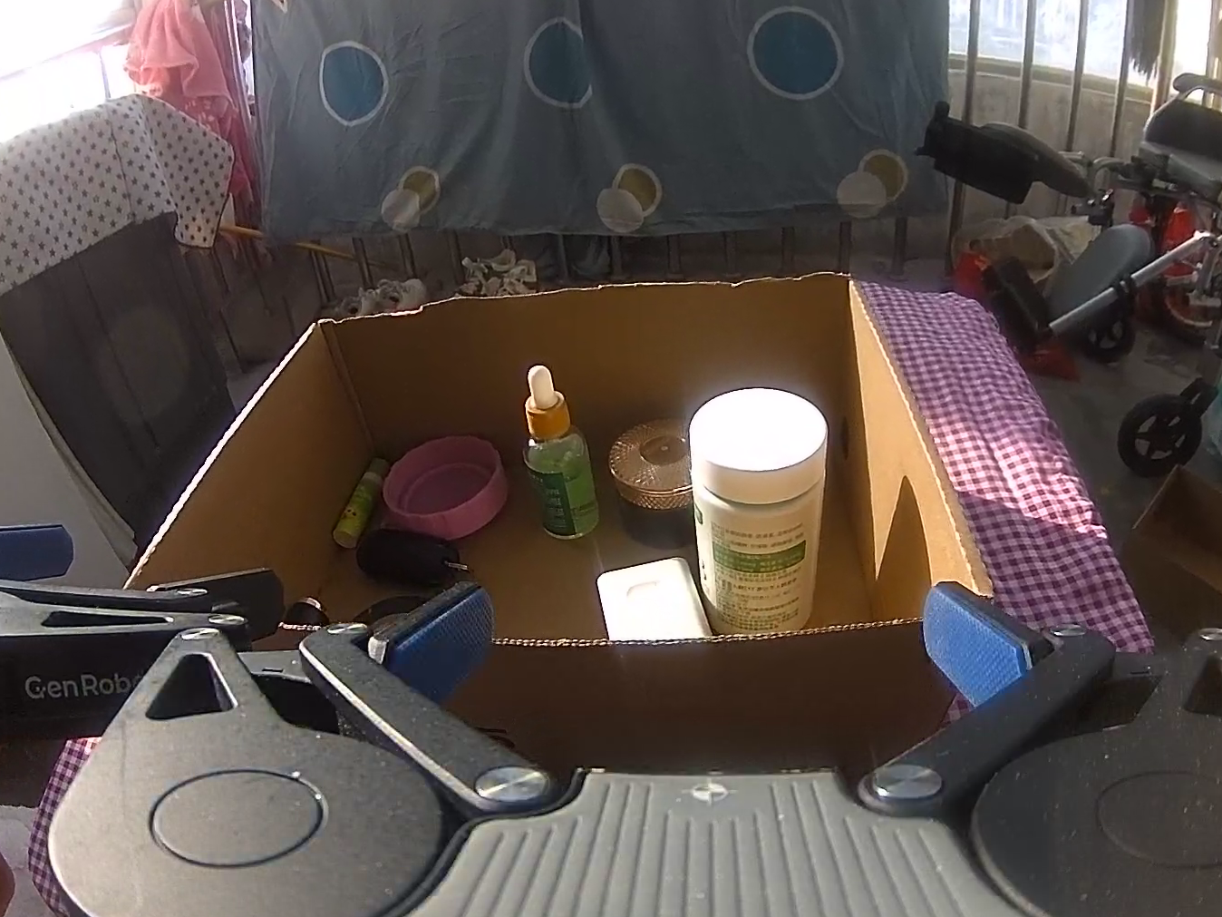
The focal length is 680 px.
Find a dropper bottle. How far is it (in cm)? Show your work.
Position in the image: (557, 456)
Opposite edges: (525, 459), (586, 444)
Apparent size = √((586 − 525)² + (459 − 444)²) = 63 px
Actual size ≈ 3.0 cm
Depth = focal length × actual size ÷ apparent size = 680 × 3.0 ÷ 63 = 32.4 cm
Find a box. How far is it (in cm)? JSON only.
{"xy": [1186, 579], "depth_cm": 71.2}
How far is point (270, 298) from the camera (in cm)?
152.6
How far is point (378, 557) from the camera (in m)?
0.311
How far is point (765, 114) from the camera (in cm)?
134.5
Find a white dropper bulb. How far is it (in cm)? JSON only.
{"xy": [541, 386], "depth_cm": 29.1}
